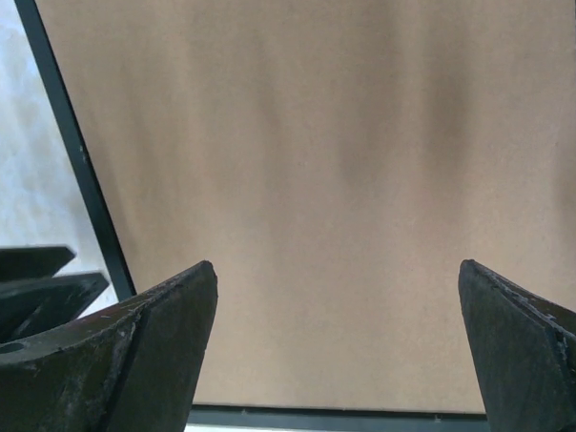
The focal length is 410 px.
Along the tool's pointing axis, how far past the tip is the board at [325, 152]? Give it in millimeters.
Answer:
114 millimeters
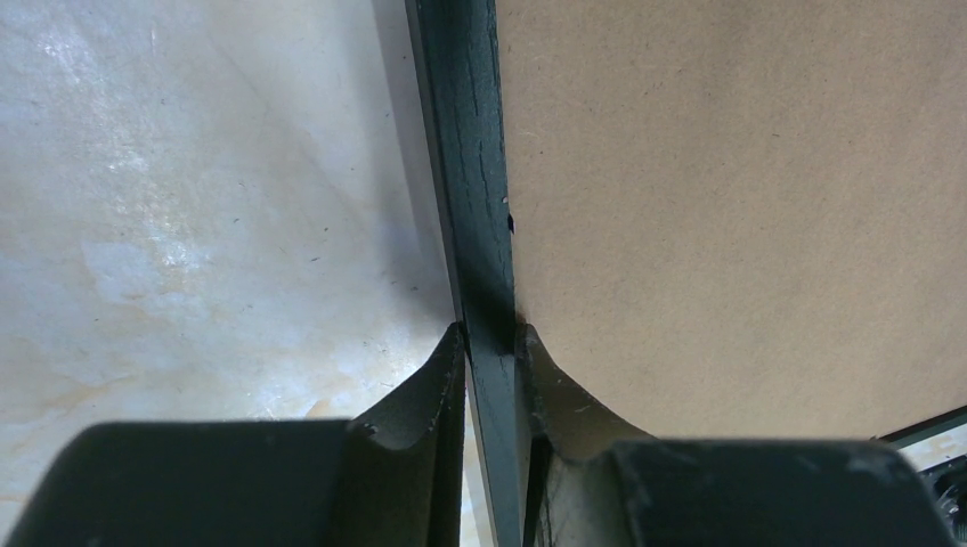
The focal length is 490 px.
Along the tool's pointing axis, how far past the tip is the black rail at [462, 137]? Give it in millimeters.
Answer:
15 millimeters
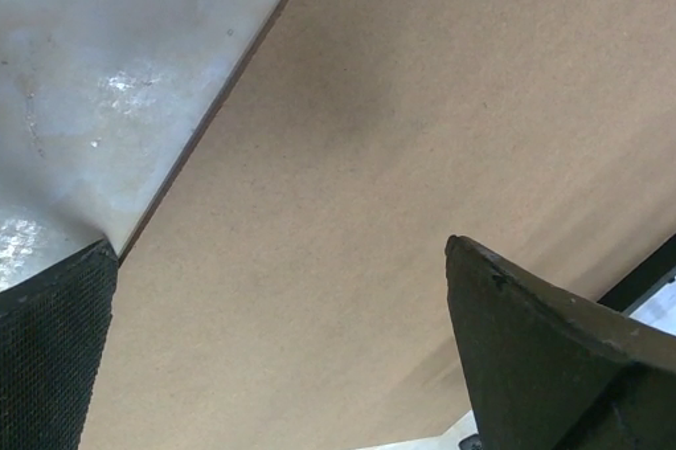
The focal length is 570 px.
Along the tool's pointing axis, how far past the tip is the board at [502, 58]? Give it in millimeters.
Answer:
45 millimeters
